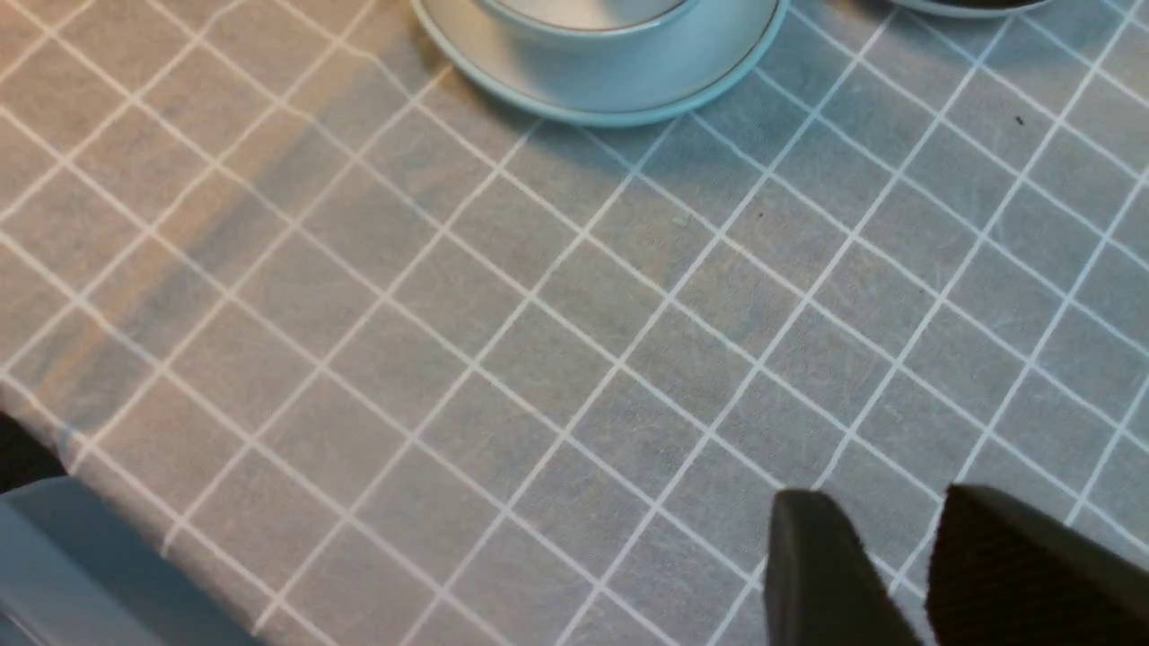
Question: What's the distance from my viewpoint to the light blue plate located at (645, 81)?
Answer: 36.3cm

